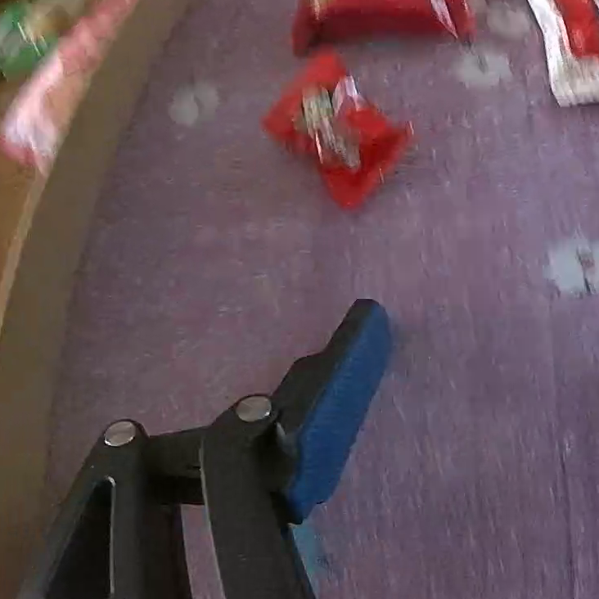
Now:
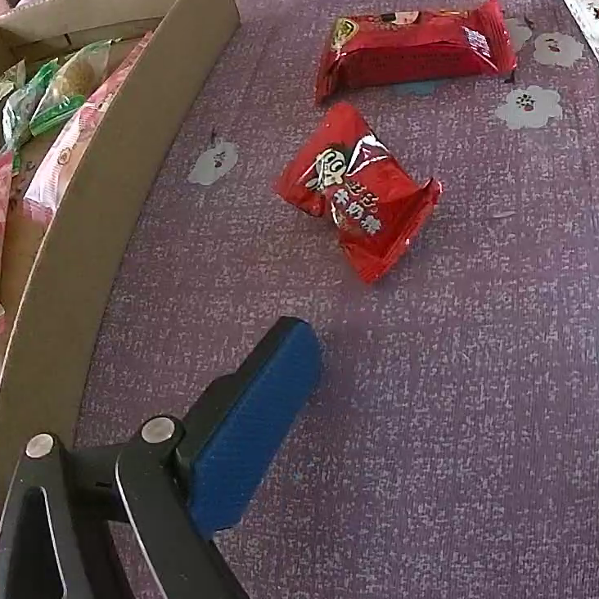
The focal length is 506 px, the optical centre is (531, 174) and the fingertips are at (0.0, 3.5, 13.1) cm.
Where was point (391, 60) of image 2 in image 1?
[363, 18]
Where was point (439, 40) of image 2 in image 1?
[407, 4]
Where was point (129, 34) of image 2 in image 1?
out of view
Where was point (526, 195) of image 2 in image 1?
[481, 141]
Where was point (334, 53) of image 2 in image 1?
[312, 8]
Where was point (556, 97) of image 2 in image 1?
[506, 60]
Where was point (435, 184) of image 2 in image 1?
[409, 128]
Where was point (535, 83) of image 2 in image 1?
[488, 47]
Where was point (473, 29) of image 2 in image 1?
out of view
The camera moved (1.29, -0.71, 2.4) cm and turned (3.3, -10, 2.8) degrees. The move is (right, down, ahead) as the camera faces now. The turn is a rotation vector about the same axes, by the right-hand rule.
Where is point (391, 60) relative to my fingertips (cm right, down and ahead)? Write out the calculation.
Match in image 1: (363, 18)
Lens distortion: too large to triangulate
Estimated depth ≈ 15.3 cm
Right of the camera ≈ -4.4 cm
Down from the camera ≈ -3.6 cm
From the fingertips = (right, down, depth) − fingertips = (-4.4, -3.6, 15.3) − (0.0, 3.5, 13.1) = (-4.4, -7.1, 2.2) cm
Would the fingertips close on that exact spot? no
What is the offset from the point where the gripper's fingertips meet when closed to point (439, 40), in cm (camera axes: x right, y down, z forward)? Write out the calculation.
Match in image 1: (407, 4)
Lens distortion: too large to triangulate
Estimated depth ≈ 15.3 cm
Right of the camera ≈ -2.9 cm
Down from the camera ≈ -4.2 cm
From the fingertips = (right, down, depth) − fingertips = (-2.9, -4.2, 15.3) − (0.0, 3.5, 13.1) = (-2.9, -7.7, 2.2) cm
Would the fingertips close on that exact spot? no
